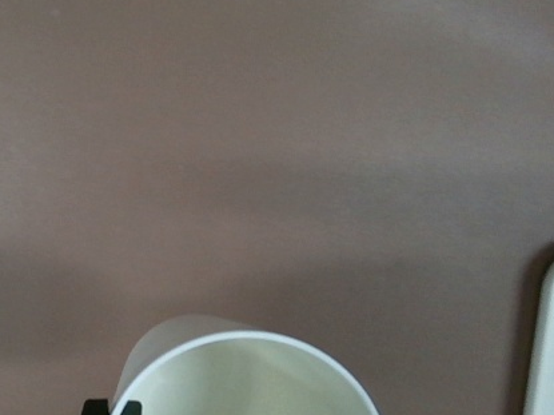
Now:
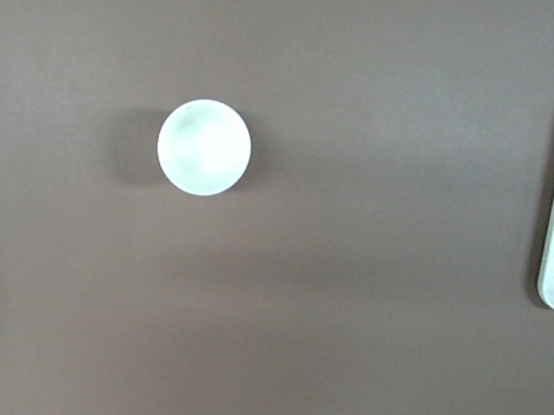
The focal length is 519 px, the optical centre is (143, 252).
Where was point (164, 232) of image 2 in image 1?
out of view
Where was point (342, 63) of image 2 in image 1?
[198, 188]
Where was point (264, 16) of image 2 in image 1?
[74, 117]
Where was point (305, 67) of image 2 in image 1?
[140, 193]
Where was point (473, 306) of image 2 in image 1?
out of view
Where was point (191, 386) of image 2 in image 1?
out of view
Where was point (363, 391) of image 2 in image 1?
out of view
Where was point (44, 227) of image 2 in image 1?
out of view
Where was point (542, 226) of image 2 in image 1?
out of view
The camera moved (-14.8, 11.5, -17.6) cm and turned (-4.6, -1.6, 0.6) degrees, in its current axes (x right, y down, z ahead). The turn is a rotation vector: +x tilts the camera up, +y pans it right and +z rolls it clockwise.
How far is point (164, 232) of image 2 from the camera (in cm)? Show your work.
Same point in image 1: out of view, so can't triangulate
Depth ≈ 52.9 cm
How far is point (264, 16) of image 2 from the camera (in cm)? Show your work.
Same point in image 1: (74, 117)
Lens distortion: small
With the camera's turn undone = (74, 117) rotated by (4.6, 1.6, -0.6) degrees = (86, 73)
Disparity in x = 86 - 264 = -178 px
Pixels from centre = 86 - 143 = -57 px
Depth = (focal length × move right - pixels from centre × move ahead) / disparity = (519 × (-14.8) - (-57) × (-17.6)) / (-178) = (-7681.2 - 1003.2) / (-178) = -8684.4 / (-178) = 48.8 cm
